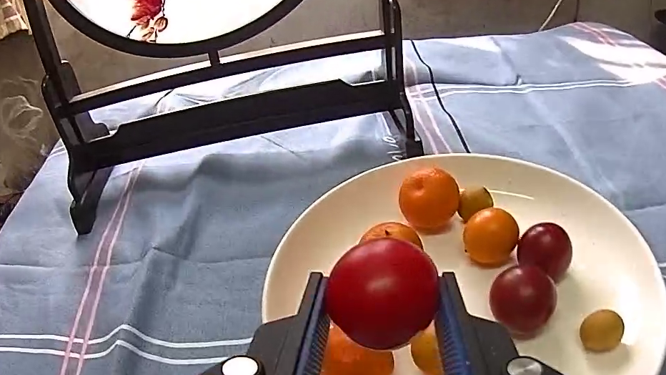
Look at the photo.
Q: Tell me how wide the red tomato at 380,296 is.
[A] 0.057 metres
[B] 0.029 metres
A: B
Q: Report the depth value at the red tomato at 380,296.
[A] 0.052 metres
[B] 0.103 metres
A: B
